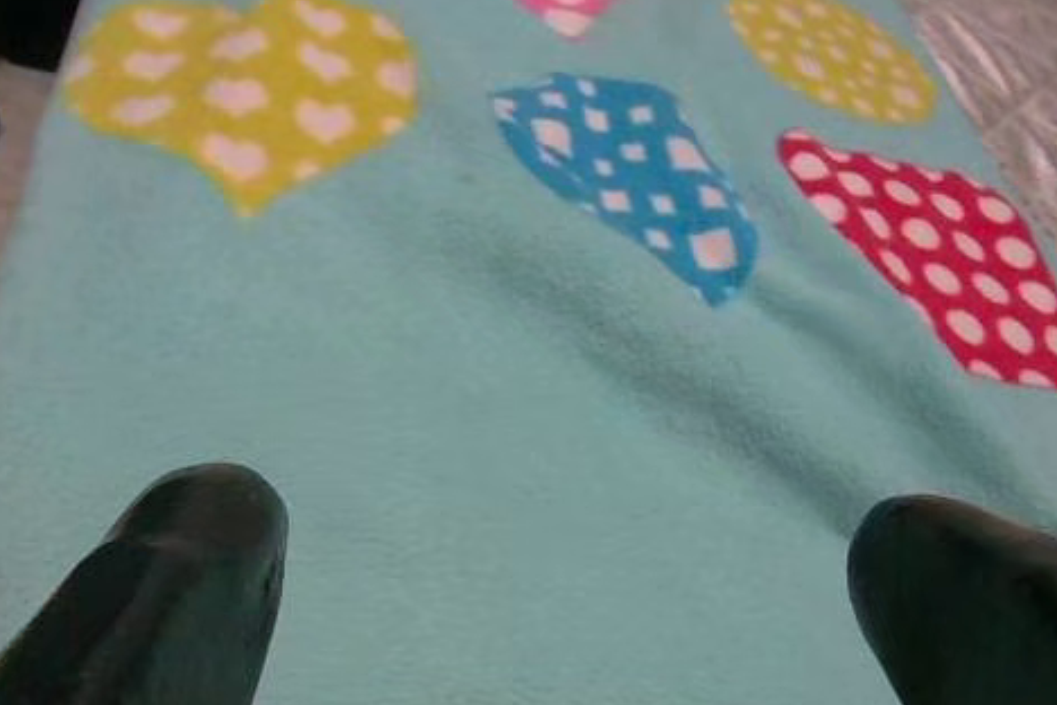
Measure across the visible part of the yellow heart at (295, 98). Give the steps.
Physical span ≈ 12.1 cm
Edges: (81, 117), (414, 88)
Apparent span = √((414 − 81)² + (117 − 88)²) = 334 px
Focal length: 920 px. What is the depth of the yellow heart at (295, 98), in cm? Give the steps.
Depth = focal length × physical span ÷ apparent span = 920 × 12.1 ÷ 334 = 33.3 cm
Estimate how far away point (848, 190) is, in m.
0.446
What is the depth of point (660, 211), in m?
0.385
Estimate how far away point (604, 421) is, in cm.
29.7
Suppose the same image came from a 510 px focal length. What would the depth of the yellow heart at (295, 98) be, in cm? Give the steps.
Depth = focal length × physical span ÷ apparent span = 510 × 12.1 ÷ 334 = 18.5 cm
